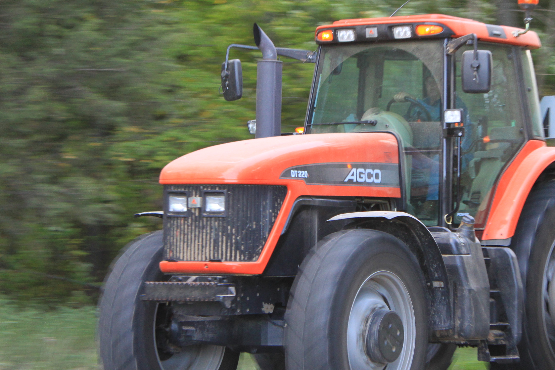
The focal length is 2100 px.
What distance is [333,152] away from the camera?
14431 millimetres

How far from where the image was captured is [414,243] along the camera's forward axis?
14.9 m

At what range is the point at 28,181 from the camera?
24775mm

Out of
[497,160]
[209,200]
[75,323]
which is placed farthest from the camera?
[75,323]

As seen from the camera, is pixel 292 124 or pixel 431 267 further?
pixel 292 124

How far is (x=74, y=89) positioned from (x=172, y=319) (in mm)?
10223

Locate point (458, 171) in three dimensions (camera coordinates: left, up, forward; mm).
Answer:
(-1378, 104, 15916)

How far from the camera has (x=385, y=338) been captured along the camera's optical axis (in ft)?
44.7

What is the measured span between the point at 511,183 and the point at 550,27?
15.5 metres

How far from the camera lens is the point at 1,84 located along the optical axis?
941 inches

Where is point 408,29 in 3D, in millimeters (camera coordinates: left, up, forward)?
(-999, 1192, 16000)

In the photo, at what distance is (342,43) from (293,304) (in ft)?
13.1

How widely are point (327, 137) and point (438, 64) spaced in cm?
140

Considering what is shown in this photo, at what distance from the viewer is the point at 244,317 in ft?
46.9

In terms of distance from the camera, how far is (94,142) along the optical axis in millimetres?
25850

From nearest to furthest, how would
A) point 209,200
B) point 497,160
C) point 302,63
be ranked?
point 209,200, point 497,160, point 302,63

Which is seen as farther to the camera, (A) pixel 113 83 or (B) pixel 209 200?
(A) pixel 113 83

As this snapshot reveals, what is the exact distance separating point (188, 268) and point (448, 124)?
105 inches

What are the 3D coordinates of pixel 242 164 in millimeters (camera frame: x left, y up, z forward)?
(233, 133, 13834)

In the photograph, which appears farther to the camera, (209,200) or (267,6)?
(267,6)

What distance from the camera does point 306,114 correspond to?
16648 mm

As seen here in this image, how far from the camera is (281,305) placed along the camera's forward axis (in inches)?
568

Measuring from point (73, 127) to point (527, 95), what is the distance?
9.60 meters
